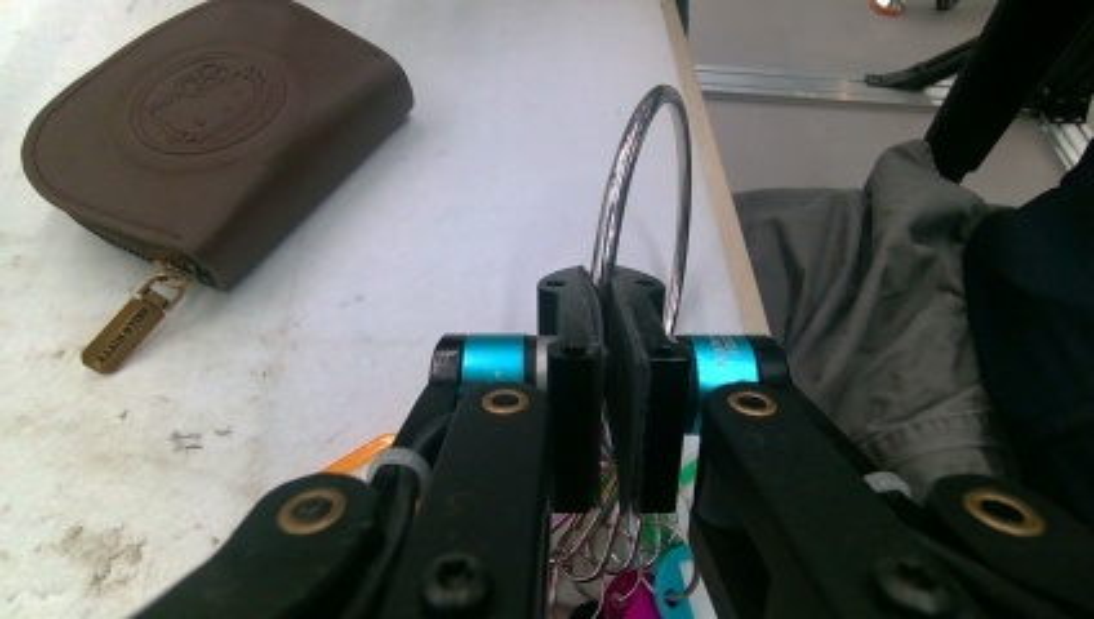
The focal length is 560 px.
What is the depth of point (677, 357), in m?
0.08
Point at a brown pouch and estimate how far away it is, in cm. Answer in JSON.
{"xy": [202, 137], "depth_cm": 17.2}
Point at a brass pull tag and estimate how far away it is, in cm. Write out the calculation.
Pixel: (127, 328)
Opposite edges: (93, 367), (179, 272)
Apparent size = sqrt((179 - 93)**2 + (367 - 272)**2) = 128 px
True size ~ 3.5 cm
Distance from the camera = focal length * true size / apparent size = 560 * 3.5 / 128 = 15.3 cm
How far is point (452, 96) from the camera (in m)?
0.22
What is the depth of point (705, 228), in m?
0.20
